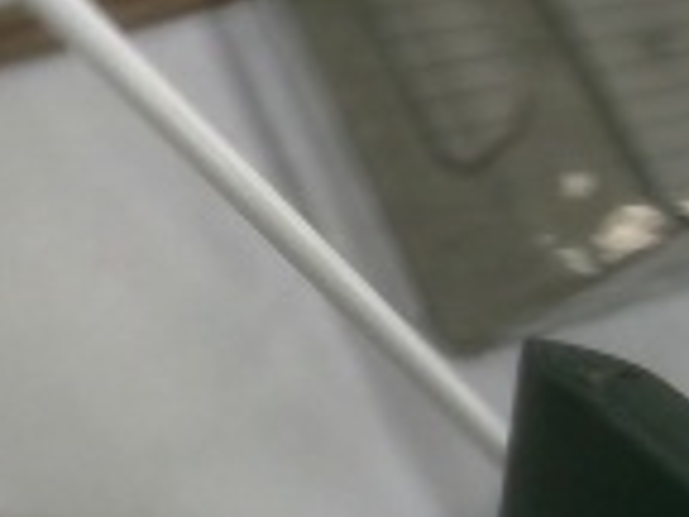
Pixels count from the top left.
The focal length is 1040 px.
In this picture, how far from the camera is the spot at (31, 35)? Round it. ~0.25 m
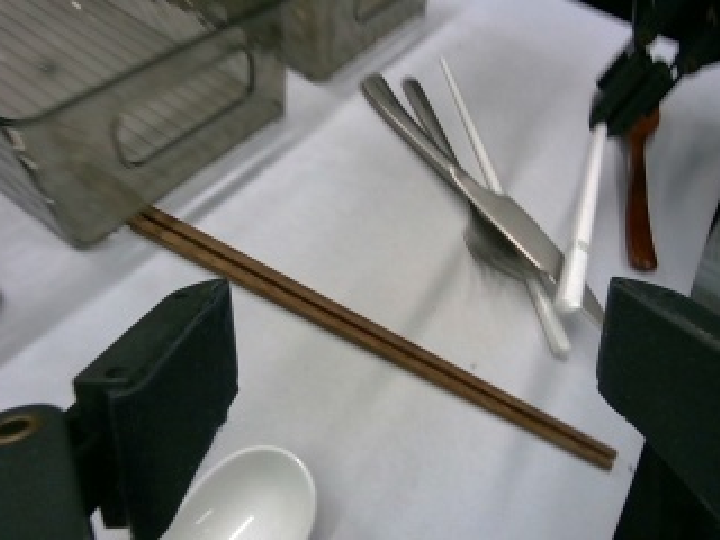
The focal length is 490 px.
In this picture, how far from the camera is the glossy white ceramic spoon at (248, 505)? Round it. ~0.19 m
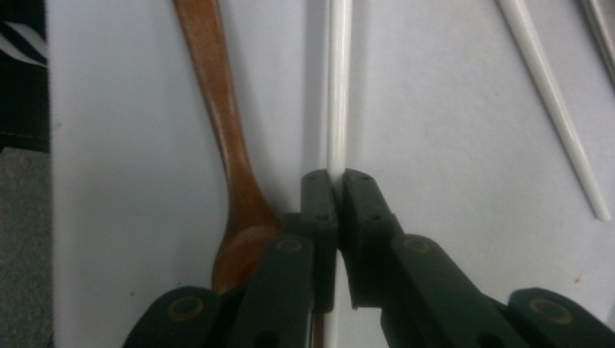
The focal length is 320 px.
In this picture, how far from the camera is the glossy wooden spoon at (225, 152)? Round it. ~0.11 m
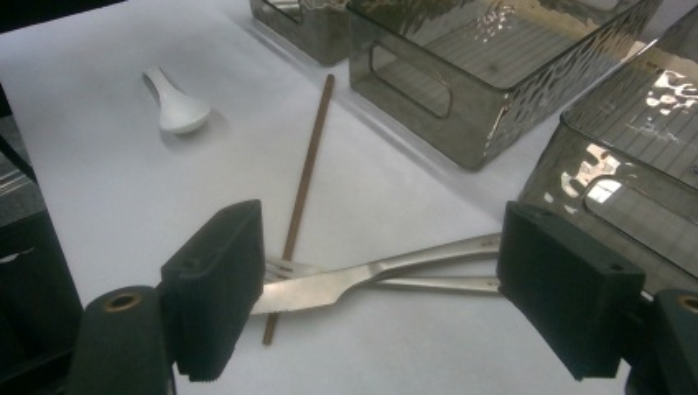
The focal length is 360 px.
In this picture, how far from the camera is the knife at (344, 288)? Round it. ~0.21 m
